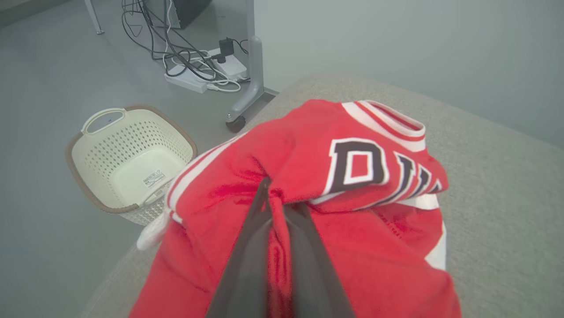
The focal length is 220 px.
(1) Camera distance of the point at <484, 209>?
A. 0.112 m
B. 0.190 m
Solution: B
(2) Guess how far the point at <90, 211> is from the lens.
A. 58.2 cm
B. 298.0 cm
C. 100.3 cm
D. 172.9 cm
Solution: A
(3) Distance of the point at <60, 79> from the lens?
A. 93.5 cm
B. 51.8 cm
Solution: A
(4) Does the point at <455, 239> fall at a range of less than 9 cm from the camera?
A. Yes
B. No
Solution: B
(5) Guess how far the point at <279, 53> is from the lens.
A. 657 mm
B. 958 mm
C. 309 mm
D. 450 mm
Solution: A
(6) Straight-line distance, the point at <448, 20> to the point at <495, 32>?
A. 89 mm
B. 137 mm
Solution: A
